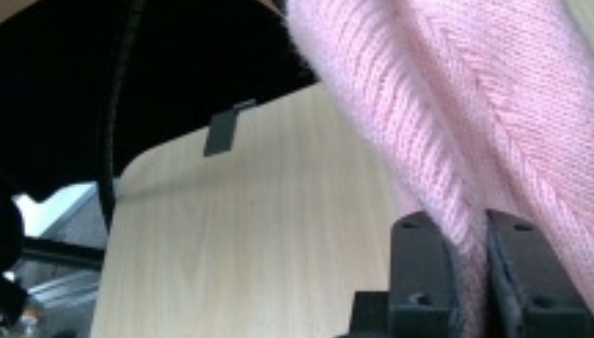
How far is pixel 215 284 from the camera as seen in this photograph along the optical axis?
36.4 centimetres

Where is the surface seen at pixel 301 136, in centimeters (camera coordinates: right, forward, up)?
(0.5, 42.6, 2.3)

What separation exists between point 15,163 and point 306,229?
1231 mm

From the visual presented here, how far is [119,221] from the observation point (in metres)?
0.45

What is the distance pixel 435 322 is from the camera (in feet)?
0.24

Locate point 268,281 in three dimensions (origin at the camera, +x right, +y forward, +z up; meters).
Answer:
(-0.015, 0.347, -0.065)

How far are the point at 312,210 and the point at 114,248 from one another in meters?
0.15

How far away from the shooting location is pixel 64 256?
1.41 meters

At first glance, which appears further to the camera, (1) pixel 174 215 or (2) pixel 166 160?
(2) pixel 166 160

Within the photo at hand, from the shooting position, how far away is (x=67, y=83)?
1283 millimetres

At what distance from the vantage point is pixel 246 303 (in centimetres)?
34.3

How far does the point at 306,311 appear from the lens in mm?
320

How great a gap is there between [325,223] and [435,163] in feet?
0.88

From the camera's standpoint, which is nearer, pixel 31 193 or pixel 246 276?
pixel 246 276

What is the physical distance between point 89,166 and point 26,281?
386mm

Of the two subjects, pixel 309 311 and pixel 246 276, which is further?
pixel 246 276

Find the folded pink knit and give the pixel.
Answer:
(507, 92)

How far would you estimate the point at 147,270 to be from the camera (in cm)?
39.8
